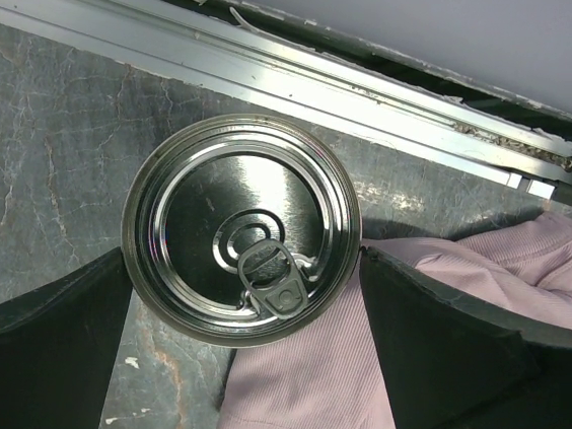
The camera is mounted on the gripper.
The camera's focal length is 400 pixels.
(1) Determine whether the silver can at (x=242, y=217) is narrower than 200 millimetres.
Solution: Yes.
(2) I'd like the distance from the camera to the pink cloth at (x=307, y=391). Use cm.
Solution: 23.6
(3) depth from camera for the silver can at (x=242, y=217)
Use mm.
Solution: 138
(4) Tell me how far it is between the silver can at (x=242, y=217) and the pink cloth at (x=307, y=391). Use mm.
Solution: 148
